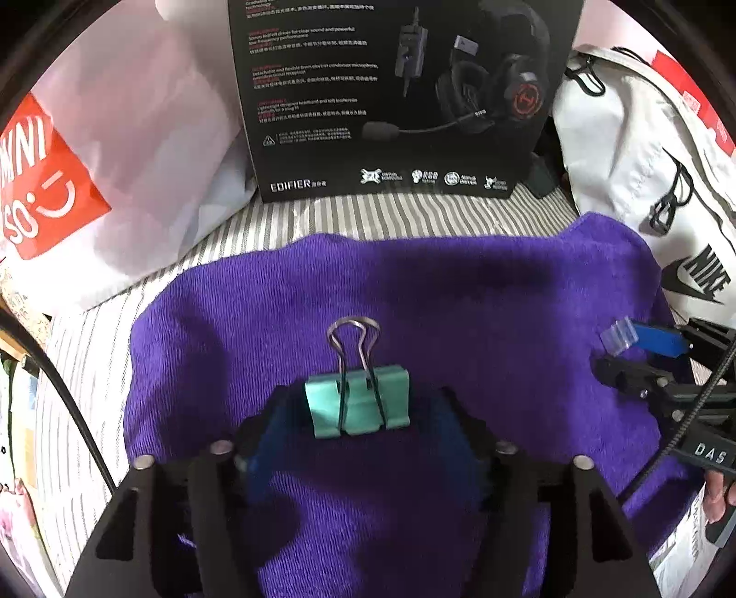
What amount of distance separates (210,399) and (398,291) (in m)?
0.100

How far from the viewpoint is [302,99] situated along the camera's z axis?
123 millimetres

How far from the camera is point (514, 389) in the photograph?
0.127 metres

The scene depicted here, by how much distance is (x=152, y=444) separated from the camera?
7.8cm

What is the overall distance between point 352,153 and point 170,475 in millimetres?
195

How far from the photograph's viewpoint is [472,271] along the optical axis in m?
0.135

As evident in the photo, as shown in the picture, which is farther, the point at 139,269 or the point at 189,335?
the point at 139,269

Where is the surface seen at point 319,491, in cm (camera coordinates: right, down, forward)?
(-1.9, 7.3, 10.3)

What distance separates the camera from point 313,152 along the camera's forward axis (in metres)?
0.158

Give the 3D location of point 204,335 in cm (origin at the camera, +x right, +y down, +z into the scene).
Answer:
(-7.3, 0.7, 11.4)

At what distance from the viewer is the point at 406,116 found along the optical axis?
141 millimetres

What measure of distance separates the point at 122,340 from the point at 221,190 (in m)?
0.120

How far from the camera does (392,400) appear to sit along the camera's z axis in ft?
0.363

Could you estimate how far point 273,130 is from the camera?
0.138 meters

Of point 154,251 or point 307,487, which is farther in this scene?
point 154,251

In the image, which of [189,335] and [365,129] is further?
[365,129]

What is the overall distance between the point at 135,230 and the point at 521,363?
0.728 feet

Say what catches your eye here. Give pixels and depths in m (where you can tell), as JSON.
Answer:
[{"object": "green binder clip", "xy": [357, 405], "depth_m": 0.109}, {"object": "white Miniso shopping bag", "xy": [115, 161]}, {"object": "grey-and-white striped sheet", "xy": [391, 212], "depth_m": 0.191}, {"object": "purple towel", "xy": [460, 295], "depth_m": 0.142}, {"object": "black Edifier headset box", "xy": [396, 92], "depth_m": 0.126}]
